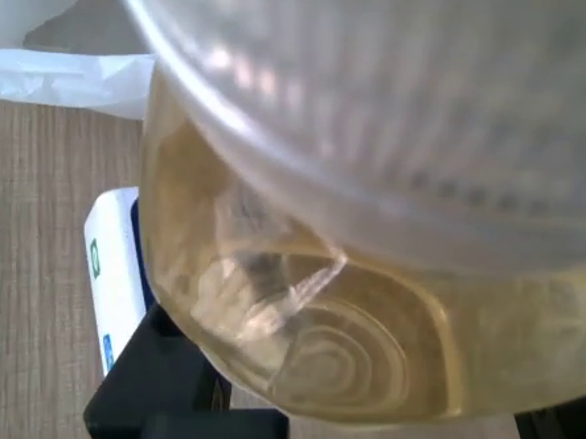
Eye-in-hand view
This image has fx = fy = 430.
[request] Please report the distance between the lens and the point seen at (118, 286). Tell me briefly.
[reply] Roughly 18.4 cm from the viewpoint.
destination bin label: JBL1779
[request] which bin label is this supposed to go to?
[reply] it should go to the bin labelled JBL1779.
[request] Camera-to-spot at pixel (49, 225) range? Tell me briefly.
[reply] It's roughly 22.5 cm from the lens.
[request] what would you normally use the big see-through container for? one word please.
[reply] storage
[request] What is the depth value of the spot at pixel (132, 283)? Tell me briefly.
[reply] Around 18.1 cm.
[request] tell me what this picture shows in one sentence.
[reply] a close-up of a see-through, yellowish container with a silvery top over a brown surface, with a white item and black gripper parts near it.
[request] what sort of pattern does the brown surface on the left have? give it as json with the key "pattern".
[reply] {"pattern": "wood grain"}
